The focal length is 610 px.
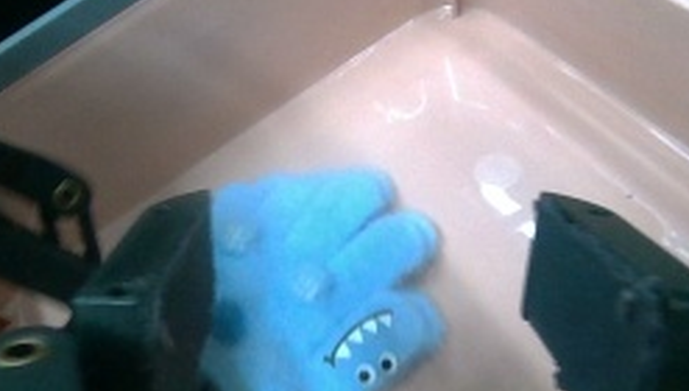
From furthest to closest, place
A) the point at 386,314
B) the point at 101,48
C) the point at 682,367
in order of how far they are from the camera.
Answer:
the point at 101,48 > the point at 386,314 > the point at 682,367

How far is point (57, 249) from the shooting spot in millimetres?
103

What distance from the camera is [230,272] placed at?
19.8cm

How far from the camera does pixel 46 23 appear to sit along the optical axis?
190 millimetres

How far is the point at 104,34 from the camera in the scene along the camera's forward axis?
0.201 m

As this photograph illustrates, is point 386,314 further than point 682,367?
Yes

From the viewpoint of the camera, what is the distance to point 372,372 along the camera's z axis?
0.170 meters

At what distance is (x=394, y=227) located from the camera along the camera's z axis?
0.199 meters

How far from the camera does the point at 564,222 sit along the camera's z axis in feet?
0.302

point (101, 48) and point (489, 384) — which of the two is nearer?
point (489, 384)

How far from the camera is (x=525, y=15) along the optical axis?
0.239 metres

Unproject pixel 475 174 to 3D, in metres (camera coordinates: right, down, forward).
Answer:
(0.047, -0.007, 0.220)

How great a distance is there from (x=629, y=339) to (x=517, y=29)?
0.638 ft

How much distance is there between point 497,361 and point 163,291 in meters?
0.134

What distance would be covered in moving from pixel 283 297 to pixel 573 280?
0.374 feet

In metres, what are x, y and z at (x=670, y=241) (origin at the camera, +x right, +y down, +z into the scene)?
(0.100, 0.014, 0.192)

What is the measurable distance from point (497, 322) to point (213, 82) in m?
0.136

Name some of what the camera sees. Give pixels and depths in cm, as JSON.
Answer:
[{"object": "bin wall", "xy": [612, 74], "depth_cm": 21.6}, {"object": "light-blue knit glove", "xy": [322, 297], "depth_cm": 18.5}]
